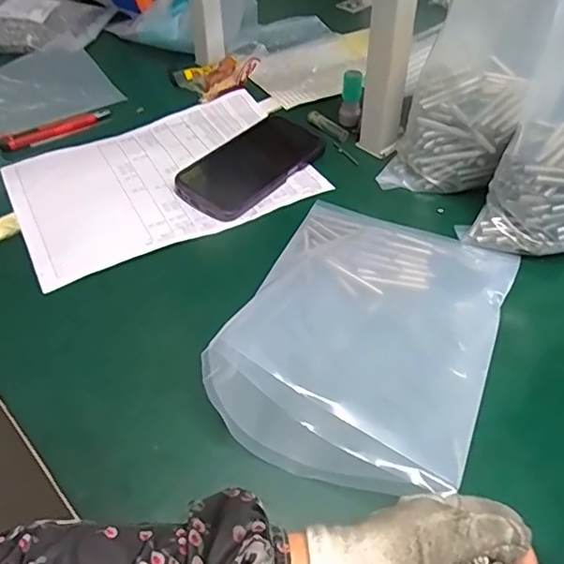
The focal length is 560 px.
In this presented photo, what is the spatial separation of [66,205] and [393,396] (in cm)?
38.2

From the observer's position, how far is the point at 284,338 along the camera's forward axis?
1.179ft

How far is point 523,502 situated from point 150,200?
1.356 ft

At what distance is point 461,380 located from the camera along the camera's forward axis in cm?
37.5

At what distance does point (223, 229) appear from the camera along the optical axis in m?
0.533

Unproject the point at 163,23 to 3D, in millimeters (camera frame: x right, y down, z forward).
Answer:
(-162, -354, 761)

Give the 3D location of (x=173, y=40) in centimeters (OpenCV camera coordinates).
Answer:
(-14.8, -32.9, 75.8)

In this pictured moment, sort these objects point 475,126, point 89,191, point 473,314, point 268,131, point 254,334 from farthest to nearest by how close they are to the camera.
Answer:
1. point 268,131
2. point 89,191
3. point 475,126
4. point 473,314
5. point 254,334

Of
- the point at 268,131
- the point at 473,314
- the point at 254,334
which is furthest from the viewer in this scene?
the point at 268,131

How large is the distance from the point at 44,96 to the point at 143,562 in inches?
26.11

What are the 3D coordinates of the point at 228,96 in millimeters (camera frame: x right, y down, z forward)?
(-67, -231, 695)

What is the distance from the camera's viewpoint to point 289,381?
0.327 m

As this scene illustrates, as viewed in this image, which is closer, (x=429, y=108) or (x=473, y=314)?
(x=473, y=314)

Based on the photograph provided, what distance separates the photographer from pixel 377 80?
56.0 cm

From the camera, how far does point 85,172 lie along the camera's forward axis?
1.931ft

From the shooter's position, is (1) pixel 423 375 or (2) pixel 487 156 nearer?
(1) pixel 423 375

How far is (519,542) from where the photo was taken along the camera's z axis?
269 mm

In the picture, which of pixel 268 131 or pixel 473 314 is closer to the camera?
pixel 473 314

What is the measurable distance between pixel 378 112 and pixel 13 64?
1.879 feet

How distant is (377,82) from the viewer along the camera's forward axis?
0.562m

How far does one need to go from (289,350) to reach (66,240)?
280 mm

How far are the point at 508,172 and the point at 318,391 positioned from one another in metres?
0.276

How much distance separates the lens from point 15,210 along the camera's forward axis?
1.793 ft
